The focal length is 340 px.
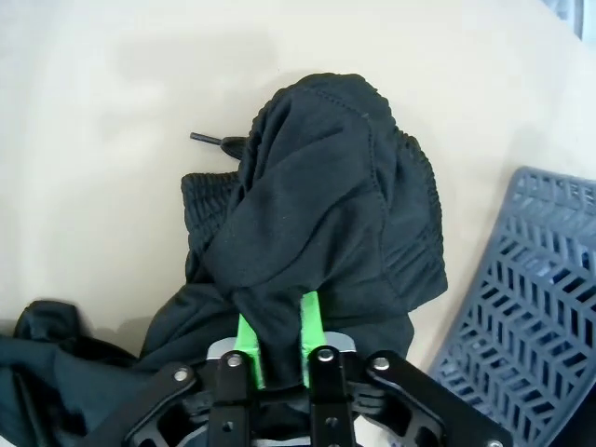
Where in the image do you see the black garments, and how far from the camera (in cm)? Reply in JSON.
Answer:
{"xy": [317, 242], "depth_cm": 11.9}

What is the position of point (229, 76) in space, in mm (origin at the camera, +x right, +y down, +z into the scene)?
(-33, -76, 151)

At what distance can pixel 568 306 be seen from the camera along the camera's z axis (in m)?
0.14

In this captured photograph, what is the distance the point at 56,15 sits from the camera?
0.12 metres

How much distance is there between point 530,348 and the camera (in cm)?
16.4

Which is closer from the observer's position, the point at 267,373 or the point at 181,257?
the point at 267,373

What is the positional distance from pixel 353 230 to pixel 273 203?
0.03 m

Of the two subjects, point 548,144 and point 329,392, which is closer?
point 329,392

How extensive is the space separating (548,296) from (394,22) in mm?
182

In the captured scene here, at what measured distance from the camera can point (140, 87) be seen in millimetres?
142

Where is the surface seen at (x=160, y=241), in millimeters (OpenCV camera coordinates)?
(-72, 5, 169)

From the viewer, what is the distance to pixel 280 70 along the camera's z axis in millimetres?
156

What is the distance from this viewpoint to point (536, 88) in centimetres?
19.2

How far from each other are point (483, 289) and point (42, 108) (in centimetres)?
29.9

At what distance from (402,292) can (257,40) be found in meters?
0.14

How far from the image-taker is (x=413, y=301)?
0.14 meters

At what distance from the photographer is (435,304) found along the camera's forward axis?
0.23 metres
